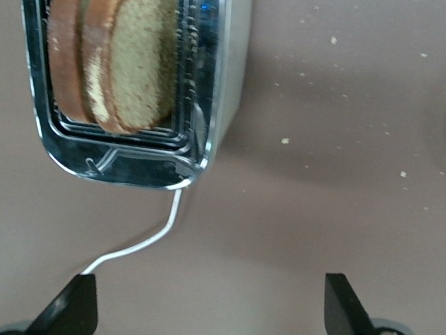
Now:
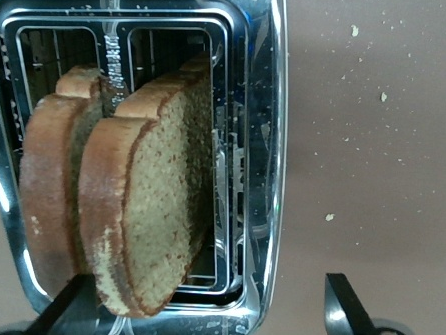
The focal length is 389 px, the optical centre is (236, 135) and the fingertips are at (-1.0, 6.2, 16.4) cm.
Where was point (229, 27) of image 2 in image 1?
out of view
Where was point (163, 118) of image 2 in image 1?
out of view
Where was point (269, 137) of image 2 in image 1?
[213, 19]
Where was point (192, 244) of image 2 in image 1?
[160, 106]
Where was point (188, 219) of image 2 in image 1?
[158, 84]
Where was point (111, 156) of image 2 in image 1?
[105, 3]
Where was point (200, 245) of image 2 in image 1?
[167, 113]
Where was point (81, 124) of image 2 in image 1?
out of view
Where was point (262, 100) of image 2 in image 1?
out of view
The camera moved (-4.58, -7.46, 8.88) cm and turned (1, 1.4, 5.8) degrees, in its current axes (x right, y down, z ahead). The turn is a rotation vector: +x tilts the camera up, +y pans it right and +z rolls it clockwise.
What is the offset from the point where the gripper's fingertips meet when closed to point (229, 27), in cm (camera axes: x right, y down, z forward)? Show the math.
In image 1: out of view, so can't triangulate
Depth by eye ≈ 16.4 cm
Right of the camera = (x - centre x) * depth / focal length = (229 - 236) * 16.4 / 389 = -0.3 cm
Down from the camera = (y - centre y) * depth / focal length = (27 - 135) * 16.4 / 389 = -4.6 cm
Offset = (right, down, depth) - fingertips = (-0.3, -4.6, 16.4) - (-1.0, 6.2, 16.4) = (0.7, -10.8, 0.0) cm
Is that point where the fingertips would close? no
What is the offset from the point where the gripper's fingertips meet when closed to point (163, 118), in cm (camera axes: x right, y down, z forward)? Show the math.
In image 1: out of view, so can't triangulate
Depth by eye ≈ 17.0 cm
Right of the camera = (x - centre x) * depth / focal length = (163 - 236) * 17.0 / 389 = -3.2 cm
Down from the camera = (y - centre y) * depth / focal length = (118 - 135) * 17.0 / 389 = -0.7 cm
Offset = (right, down, depth) - fingertips = (-3.2, -0.7, 17.0) - (-1.0, 6.2, 16.4) = (-2.2, -6.9, 0.6) cm
Is that point where the fingertips would close? no
